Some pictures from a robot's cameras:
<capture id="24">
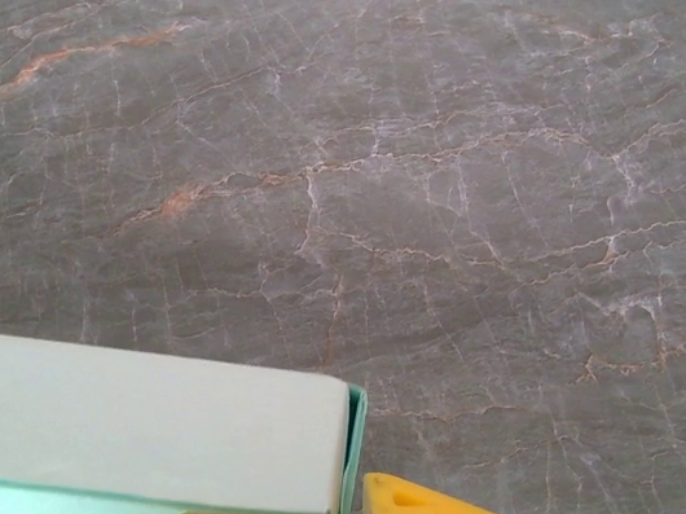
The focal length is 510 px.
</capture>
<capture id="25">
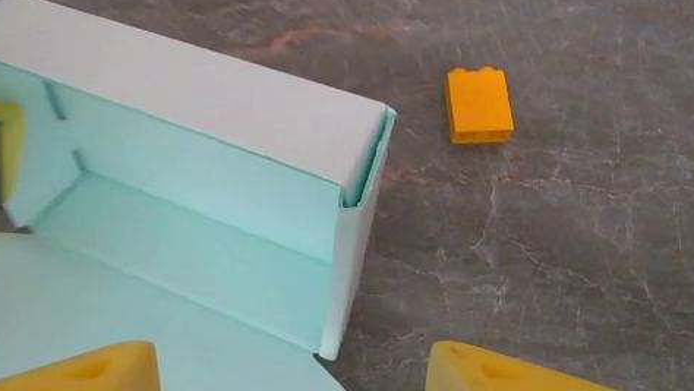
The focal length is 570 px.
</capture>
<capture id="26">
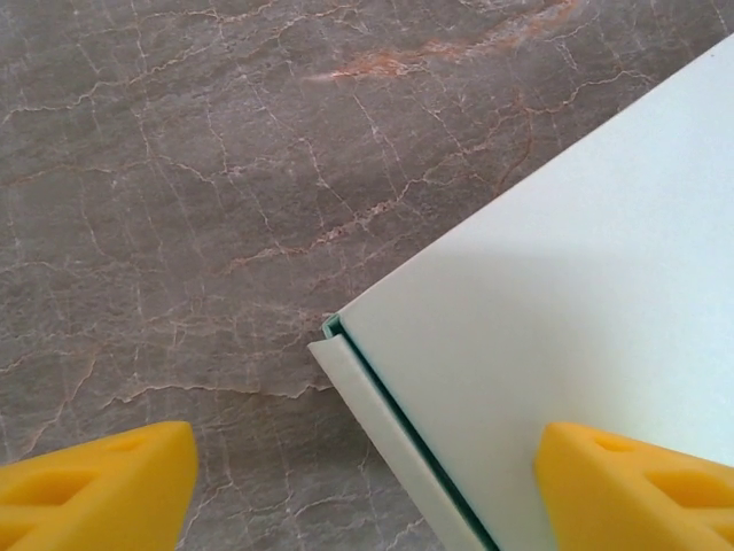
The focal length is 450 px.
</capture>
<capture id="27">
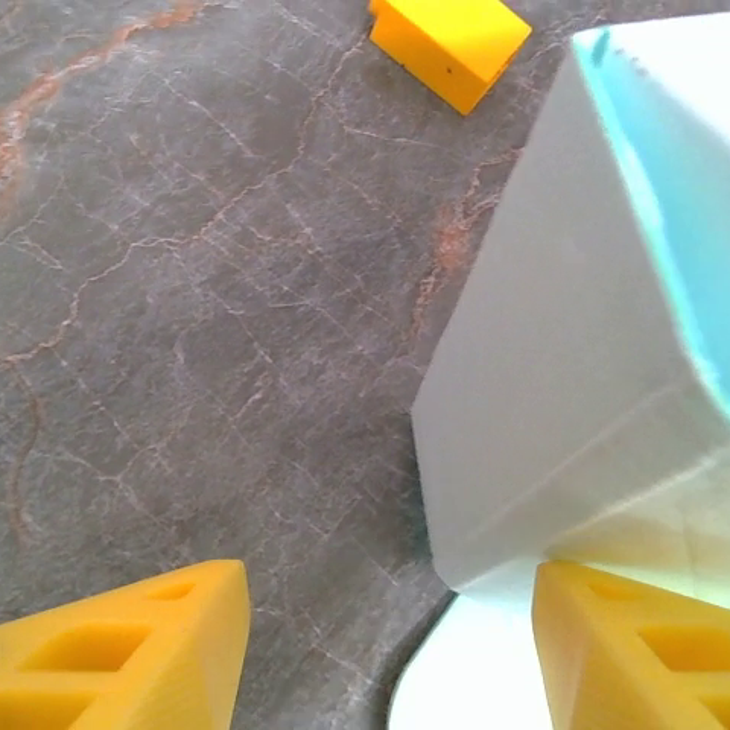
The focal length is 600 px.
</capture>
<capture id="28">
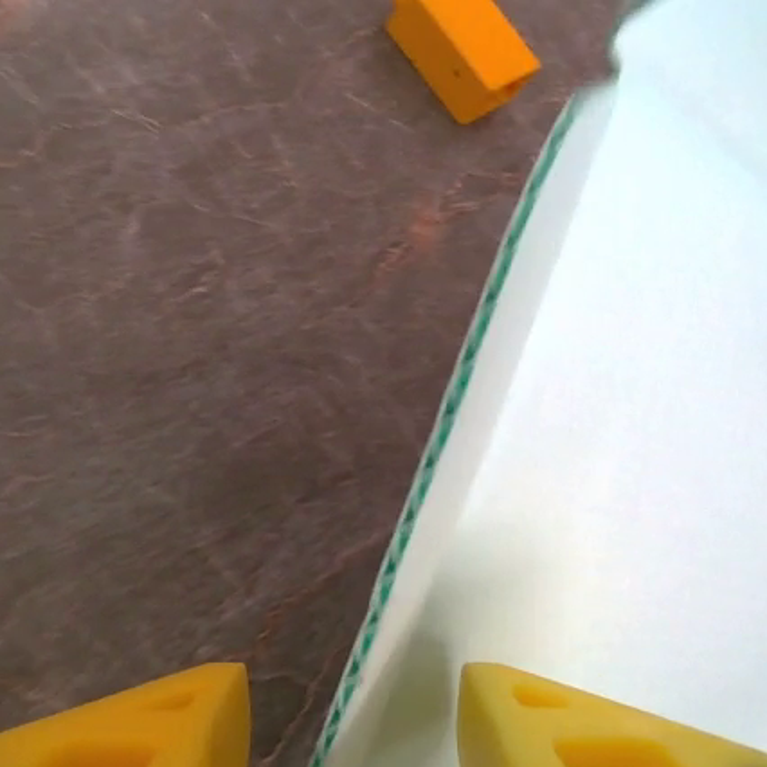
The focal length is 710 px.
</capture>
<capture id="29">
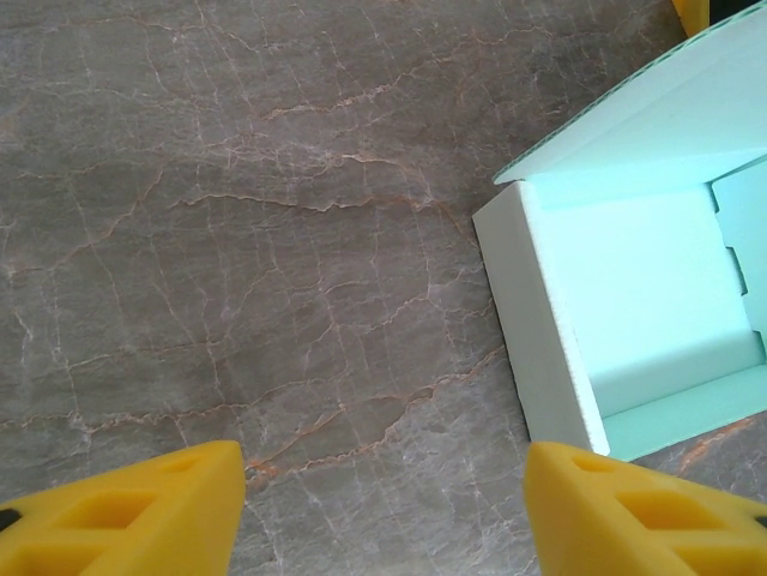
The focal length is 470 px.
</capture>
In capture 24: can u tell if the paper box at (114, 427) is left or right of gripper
left

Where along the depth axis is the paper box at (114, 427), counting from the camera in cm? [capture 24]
8.4 cm

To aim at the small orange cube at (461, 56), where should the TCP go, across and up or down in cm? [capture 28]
3.1 cm to the right, 8.2 cm up

